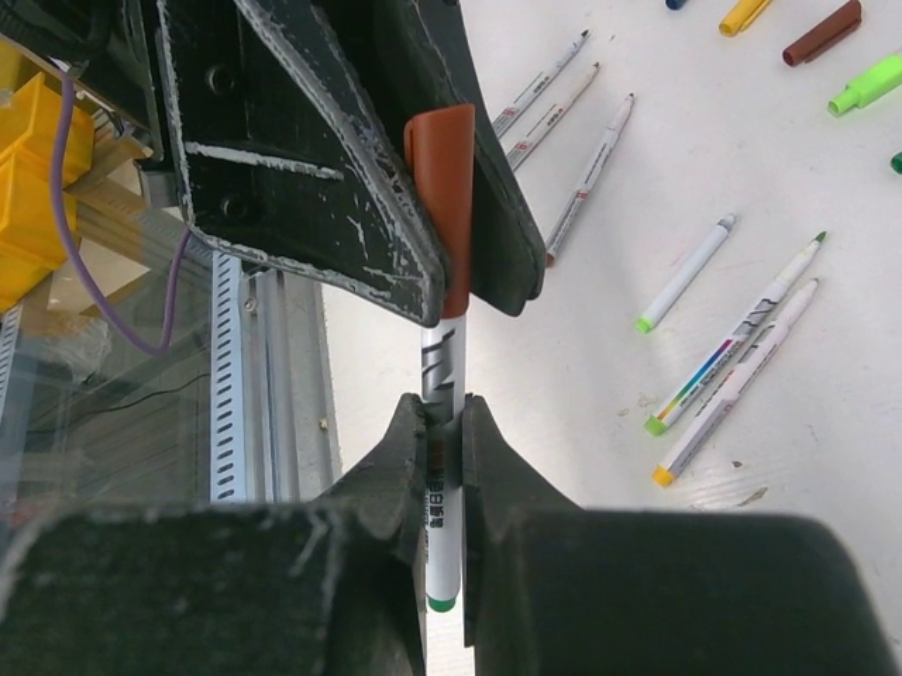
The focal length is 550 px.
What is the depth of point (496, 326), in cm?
35.4
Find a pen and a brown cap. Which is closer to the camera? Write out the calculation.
Pen: pixel (756, 358), depth ≈ 27.0 cm
Brown cap: pixel (843, 27), depth ≈ 30.6 cm
Compare the depths: 27.0 < 30.6
Closer to the camera: pen
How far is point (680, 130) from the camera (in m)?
0.340
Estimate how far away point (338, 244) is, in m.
0.121
